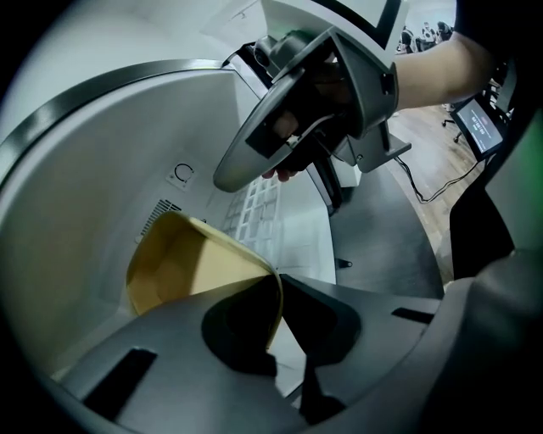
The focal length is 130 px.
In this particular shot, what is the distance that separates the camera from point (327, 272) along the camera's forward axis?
0.295 m

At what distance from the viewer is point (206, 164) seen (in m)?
0.288

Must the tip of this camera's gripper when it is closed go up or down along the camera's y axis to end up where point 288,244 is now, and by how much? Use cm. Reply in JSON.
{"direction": "down", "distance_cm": 4.0}

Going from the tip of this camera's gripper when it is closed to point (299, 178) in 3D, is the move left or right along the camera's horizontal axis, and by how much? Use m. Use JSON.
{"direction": "right", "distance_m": 0.058}

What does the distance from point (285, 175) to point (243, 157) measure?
6.1cm

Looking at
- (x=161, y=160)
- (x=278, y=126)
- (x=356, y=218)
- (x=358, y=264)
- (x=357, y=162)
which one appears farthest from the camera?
(x=356, y=218)

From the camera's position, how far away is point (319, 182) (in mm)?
339

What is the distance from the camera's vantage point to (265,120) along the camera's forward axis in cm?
6.5

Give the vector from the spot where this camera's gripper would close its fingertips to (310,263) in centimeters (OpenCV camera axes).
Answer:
(9.5, 7.9, 21.8)

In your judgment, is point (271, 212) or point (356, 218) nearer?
point (271, 212)

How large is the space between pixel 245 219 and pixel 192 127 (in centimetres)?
22.5

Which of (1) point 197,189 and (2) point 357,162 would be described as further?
(1) point 197,189

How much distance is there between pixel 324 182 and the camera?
0.338 metres

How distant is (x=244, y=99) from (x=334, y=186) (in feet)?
1.014

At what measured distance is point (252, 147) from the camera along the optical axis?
7.6 centimetres

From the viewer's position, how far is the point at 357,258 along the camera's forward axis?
0.305 m

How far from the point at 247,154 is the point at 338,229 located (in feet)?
1.278

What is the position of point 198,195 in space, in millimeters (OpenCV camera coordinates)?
(-173, -45, 269)

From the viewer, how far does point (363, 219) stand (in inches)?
13.76

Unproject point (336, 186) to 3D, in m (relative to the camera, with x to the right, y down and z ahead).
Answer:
(0.183, -0.084, 0.343)

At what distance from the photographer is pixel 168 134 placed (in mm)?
201

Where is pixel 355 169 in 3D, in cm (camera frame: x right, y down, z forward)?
(22.1, -12.2, 30.1)

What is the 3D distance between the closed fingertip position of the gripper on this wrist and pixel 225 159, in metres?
0.107

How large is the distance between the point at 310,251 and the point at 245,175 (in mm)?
312

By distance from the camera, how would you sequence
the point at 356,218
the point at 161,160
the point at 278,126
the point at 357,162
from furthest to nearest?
the point at 356,218, the point at 161,160, the point at 357,162, the point at 278,126

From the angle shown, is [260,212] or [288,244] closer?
[260,212]

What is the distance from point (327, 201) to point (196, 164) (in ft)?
1.304
